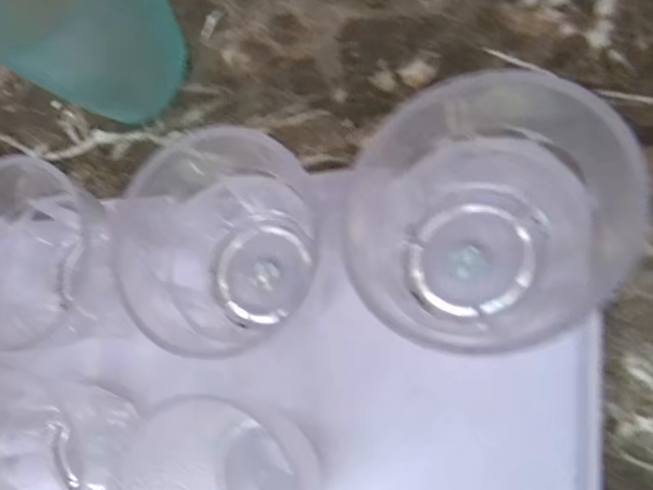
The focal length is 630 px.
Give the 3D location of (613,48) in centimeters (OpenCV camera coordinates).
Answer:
(10.6, -7.1, 32.8)

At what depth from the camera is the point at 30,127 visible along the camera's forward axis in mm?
377

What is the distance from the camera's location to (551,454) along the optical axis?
29.8 cm

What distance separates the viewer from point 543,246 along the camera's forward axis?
0.313 m

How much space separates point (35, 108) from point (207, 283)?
0.166 m

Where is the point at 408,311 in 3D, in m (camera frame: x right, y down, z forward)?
(0.034, 0.030, 0.317)

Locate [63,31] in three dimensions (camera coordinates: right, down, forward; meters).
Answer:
(-0.104, -0.082, 0.249)

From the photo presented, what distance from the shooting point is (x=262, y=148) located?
0.248 meters

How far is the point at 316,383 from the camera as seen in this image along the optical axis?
1.043 ft

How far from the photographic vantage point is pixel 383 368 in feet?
1.033

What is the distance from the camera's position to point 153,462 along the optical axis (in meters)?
0.226

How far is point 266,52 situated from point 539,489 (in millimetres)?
231

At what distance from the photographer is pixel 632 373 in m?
0.303

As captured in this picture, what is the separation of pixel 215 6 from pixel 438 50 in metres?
0.117

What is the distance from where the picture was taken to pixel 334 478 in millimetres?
309

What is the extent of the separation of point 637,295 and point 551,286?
2.9cm
